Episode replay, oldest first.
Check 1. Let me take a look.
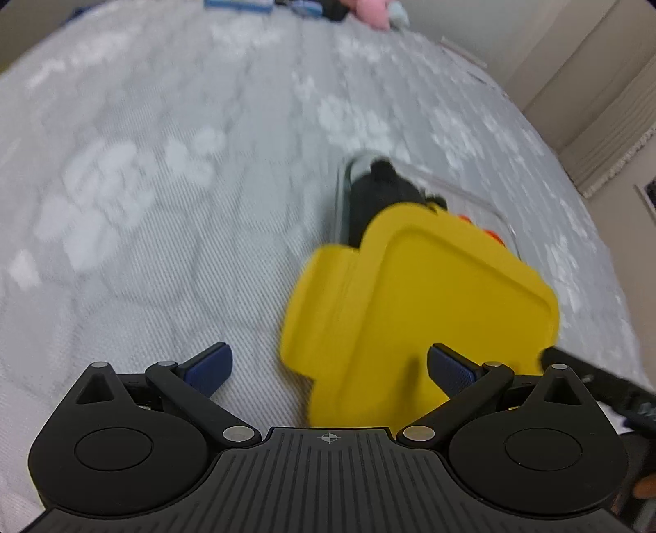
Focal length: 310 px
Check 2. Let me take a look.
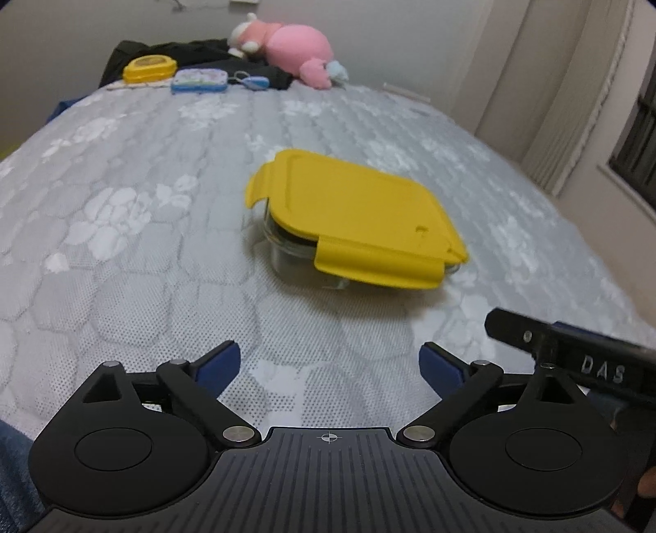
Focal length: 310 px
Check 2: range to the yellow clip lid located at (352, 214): 26.3 centimetres
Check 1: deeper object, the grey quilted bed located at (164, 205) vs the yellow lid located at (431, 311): the grey quilted bed
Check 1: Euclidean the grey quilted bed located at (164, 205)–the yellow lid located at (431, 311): 18.7 centimetres
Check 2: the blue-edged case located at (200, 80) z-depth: 61.6 centimetres
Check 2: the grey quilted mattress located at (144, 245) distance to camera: 25.3 centimetres
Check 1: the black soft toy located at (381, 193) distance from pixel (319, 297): 8.8 centimetres
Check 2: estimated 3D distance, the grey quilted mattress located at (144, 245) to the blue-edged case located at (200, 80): 60.0 centimetres
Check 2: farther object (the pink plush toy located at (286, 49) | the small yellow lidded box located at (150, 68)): the pink plush toy
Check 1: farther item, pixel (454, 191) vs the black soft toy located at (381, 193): pixel (454, 191)
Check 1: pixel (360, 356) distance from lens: 14.2 centimetres
